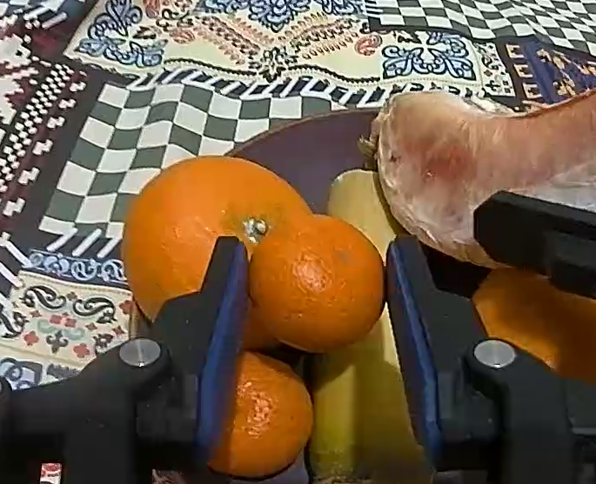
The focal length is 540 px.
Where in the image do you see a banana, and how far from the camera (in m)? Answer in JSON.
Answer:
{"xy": [364, 392], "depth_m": 0.145}

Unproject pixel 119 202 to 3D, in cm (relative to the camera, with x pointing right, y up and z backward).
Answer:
(-6.8, 1.3, -19.6)

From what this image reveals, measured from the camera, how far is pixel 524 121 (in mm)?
144

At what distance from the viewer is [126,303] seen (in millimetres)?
173

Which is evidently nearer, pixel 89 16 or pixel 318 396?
pixel 318 396

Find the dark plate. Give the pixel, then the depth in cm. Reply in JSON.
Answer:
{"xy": [285, 149], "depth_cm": 20.8}

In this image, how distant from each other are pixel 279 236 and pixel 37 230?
0.11 metres

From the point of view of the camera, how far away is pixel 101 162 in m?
0.21

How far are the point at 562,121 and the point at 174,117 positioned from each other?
0.526 feet

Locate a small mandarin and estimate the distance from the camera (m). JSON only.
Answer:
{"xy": [316, 283], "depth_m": 0.114}

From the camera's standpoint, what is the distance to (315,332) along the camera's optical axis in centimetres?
11.7

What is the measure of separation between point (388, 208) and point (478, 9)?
217 mm

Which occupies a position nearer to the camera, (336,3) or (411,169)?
(411,169)

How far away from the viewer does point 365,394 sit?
144mm

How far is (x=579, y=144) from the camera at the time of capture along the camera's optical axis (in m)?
0.13

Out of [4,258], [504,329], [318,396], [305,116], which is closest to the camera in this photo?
[504,329]

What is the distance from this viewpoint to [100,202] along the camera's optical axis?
0.645 feet

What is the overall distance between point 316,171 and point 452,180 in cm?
6.6

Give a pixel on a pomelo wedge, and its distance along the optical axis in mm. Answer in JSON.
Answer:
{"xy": [529, 157], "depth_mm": 141}

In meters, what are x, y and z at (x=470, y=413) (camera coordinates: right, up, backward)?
(0.025, -0.026, -0.074)

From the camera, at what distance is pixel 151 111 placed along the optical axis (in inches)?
9.17
